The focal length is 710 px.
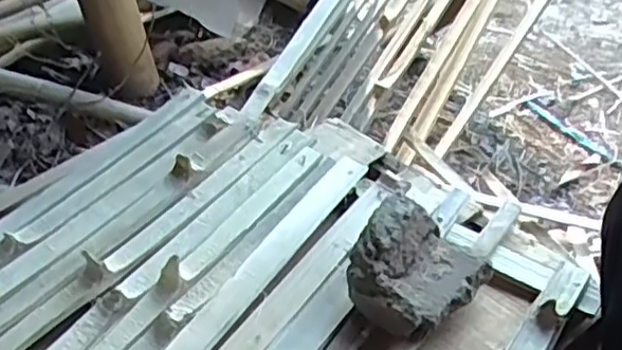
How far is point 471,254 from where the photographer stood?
564 mm

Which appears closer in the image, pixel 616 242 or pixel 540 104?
pixel 616 242

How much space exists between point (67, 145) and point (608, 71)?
1.038m

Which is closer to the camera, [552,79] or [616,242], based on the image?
[616,242]

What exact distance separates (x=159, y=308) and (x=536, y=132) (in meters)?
0.898

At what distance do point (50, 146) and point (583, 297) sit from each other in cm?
92.5

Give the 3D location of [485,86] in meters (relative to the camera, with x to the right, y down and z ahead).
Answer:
(0.255, -0.130, 1.037)

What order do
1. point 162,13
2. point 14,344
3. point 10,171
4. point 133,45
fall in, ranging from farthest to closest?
point 162,13
point 133,45
point 10,171
point 14,344

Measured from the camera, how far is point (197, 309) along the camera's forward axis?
563 mm

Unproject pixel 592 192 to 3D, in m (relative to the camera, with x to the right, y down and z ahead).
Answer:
(0.466, 0.030, 1.163)

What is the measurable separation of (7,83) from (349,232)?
81.3 centimetres

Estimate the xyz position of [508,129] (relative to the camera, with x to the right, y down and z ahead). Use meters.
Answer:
(0.355, -0.082, 1.272)

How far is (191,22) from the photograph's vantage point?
145.3 centimetres

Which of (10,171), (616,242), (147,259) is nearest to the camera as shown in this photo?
(616,242)

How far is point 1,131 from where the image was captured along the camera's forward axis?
4.122 feet

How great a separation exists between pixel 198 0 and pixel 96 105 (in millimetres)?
376

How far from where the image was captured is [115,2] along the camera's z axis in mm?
1257

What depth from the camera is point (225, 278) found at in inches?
23.17

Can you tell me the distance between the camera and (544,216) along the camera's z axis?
1002mm

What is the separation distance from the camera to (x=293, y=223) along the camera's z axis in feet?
2.071

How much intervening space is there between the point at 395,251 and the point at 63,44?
977mm

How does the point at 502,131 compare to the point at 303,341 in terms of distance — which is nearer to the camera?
the point at 303,341

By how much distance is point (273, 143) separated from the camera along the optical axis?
0.717 meters
